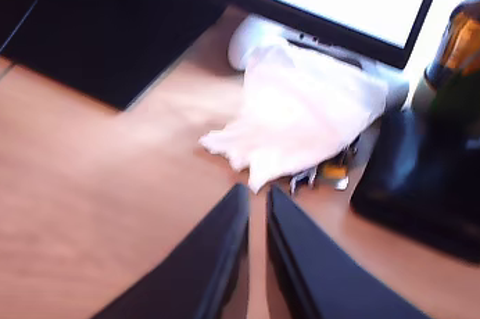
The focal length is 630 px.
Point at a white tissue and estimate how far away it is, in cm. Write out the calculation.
Position in the image: (307, 106)
Edges: (254, 189), (331, 59)
Span in the image = √((331 - 254)² + (189 - 59)²) = 151 px
True span ≈ 11.3 cm
Depth = focal length × true span / span in the image = 630 × 11.3 / 151 = 47.1 cm
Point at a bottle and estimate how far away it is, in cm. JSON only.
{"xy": [479, 40], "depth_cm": 47.2}
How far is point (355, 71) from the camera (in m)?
0.47
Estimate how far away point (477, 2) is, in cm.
48.3
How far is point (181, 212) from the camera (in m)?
0.43
